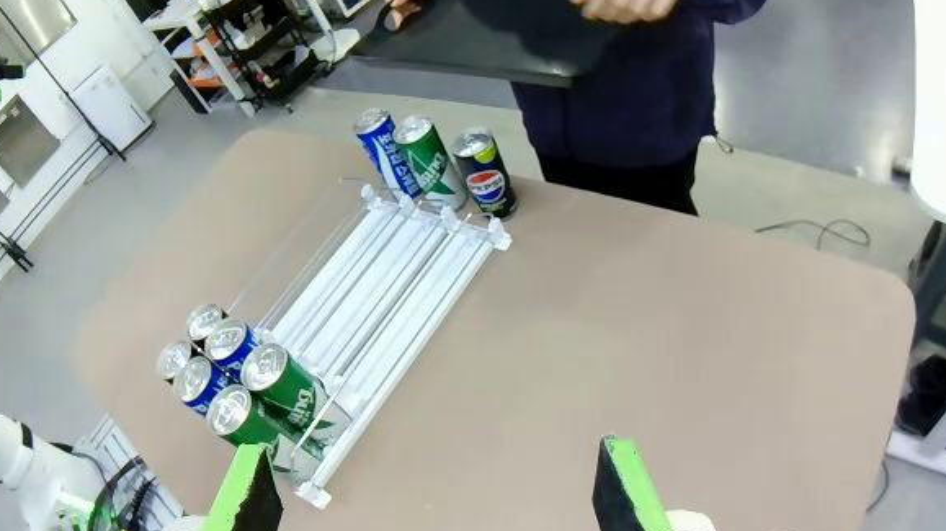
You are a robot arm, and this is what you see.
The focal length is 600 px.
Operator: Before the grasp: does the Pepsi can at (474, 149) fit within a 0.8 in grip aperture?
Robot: no
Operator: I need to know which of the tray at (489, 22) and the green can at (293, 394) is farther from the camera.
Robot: the tray
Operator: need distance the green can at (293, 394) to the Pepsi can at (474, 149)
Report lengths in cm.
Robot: 33.0 cm
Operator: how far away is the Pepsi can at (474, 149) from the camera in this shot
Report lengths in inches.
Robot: 26.0 in
